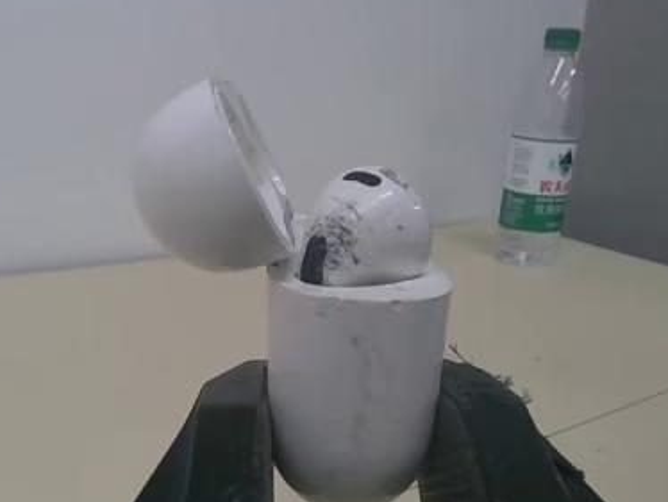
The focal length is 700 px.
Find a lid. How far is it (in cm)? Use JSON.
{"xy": [211, 202], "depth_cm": 7.0}
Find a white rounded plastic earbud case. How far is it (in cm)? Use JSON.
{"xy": [359, 295], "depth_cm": 7.2}
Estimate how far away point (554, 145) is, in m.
0.663
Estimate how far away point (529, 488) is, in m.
0.065
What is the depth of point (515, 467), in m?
0.067
